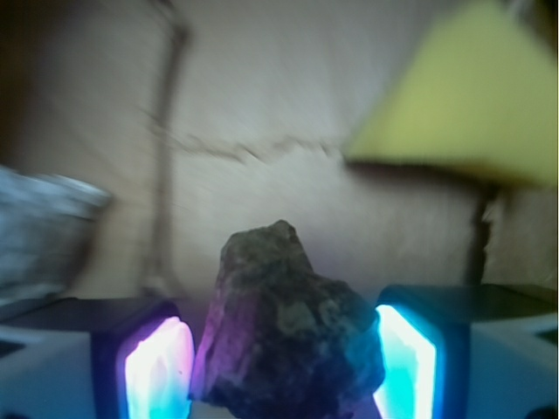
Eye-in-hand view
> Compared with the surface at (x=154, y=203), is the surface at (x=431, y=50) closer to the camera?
Yes.
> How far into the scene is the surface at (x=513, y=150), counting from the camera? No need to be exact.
61 millimetres.
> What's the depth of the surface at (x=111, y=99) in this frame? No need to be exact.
94 millimetres.
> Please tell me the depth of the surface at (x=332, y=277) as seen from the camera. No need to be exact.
95 millimetres.
